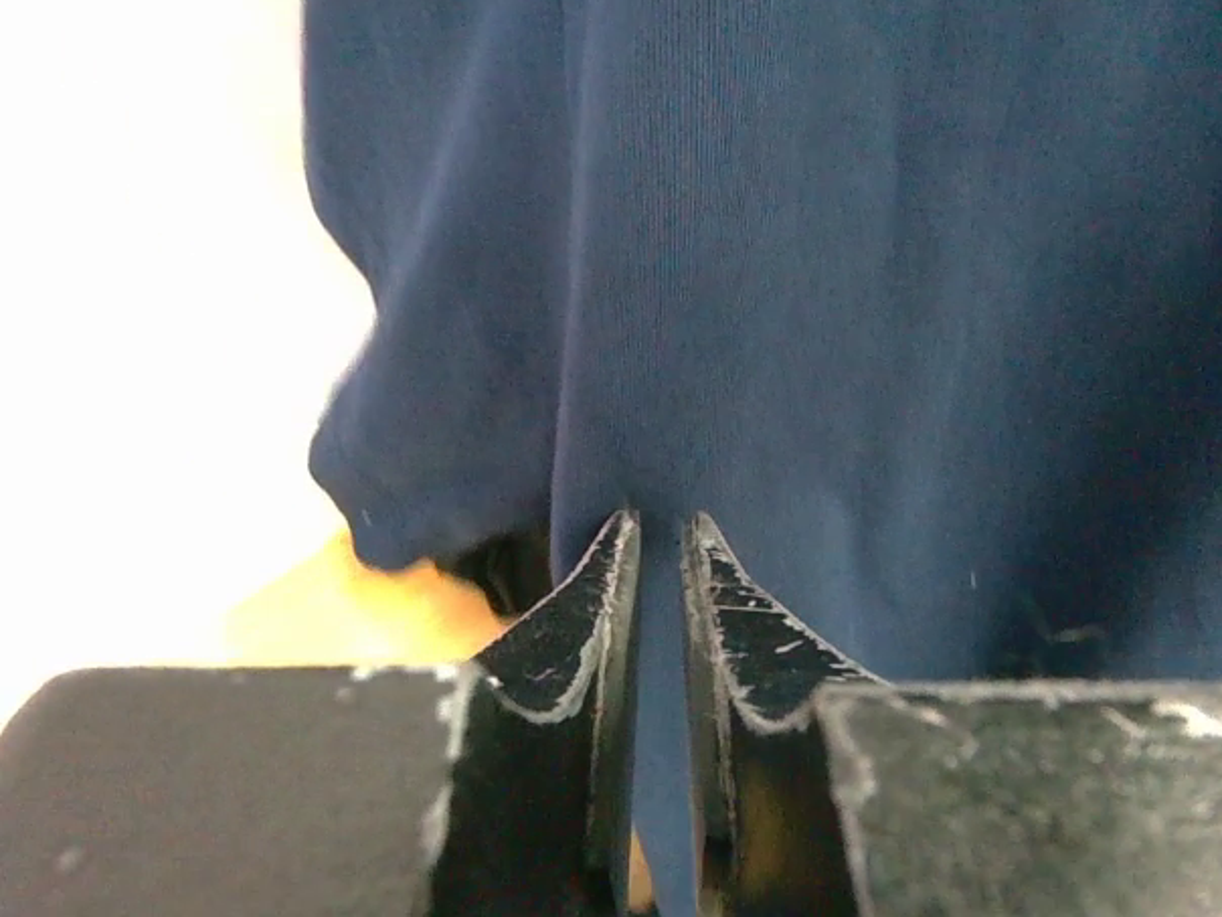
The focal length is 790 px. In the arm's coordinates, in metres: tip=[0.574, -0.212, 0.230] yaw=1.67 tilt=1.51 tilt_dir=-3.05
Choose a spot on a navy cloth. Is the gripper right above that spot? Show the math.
Navy cloth: pixel (870, 254)
Going straight down, the gripper lands at: (653, 559)
Error right in the picture: about 0.032 m
Error up in the picture: about 0.043 m
Picture right, in the arm's axes = (cos(yaw), sin(yaw)) = (cos(1.67), sin(1.67)) = (-0.099, 0.995)
Picture up, in the arm's axes = (-sin(yaw), cos(yaw)) = (-0.995, -0.099)
Move = error right * picture right + error up * picture up = 0.032 * (-0.099, 0.995) + 0.043 * (-0.995, -0.099) = (-0.046, 0.028) m
New position = tip + move = (0.574, -0.212) + (-0.046, 0.028) = (0.528, -0.184) m
Distance to move = sqrt((-0.046)^2 + 0.028^2) = 0.054 m
Lined up (within 0.02 m)? 0.054 >= 0.02, so no
